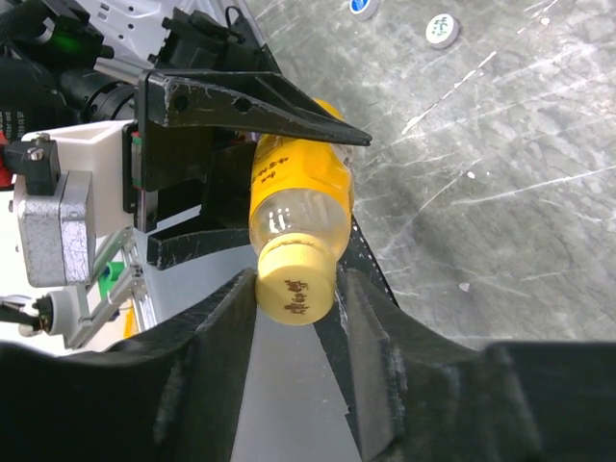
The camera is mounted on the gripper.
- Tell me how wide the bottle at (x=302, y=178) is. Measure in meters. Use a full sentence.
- The bottle at (x=302, y=178) has a width of 0.046 m.
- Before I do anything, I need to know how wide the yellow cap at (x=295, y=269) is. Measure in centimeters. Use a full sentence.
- For the yellow cap at (x=295, y=269), the width is 2.7 cm.
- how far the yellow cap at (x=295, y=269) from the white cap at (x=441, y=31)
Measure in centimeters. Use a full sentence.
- The yellow cap at (x=295, y=269) and the white cap at (x=441, y=31) sit about 35.0 cm from each other.
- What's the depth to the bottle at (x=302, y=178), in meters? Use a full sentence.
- The bottle at (x=302, y=178) has a depth from the camera of 0.175 m.
